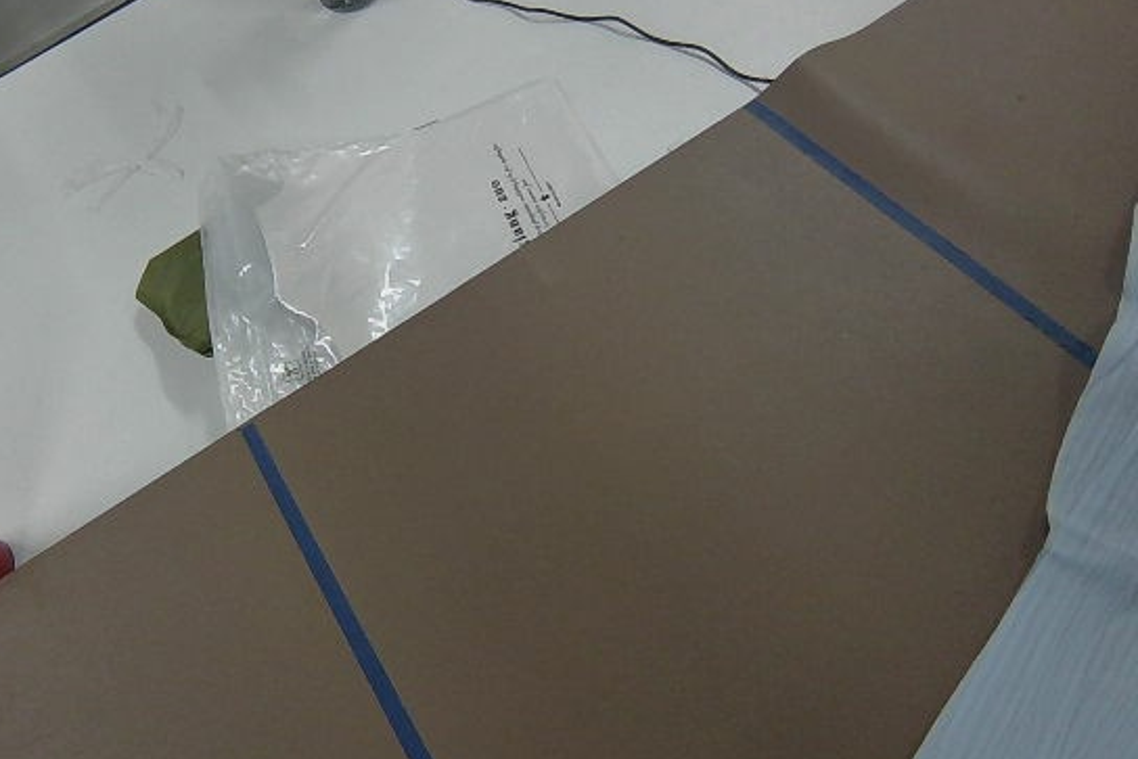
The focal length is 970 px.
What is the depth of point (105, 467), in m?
0.753
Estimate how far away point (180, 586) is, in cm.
55.9
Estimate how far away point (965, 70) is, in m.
0.635
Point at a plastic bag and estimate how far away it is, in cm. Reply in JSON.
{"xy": [331, 243], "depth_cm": 78.4}
